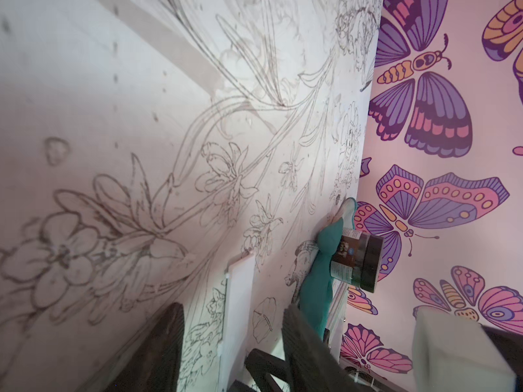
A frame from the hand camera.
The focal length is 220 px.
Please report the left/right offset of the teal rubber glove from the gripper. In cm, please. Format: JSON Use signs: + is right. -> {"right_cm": 8.7}
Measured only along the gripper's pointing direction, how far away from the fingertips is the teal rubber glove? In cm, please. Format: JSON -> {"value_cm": 10.1}
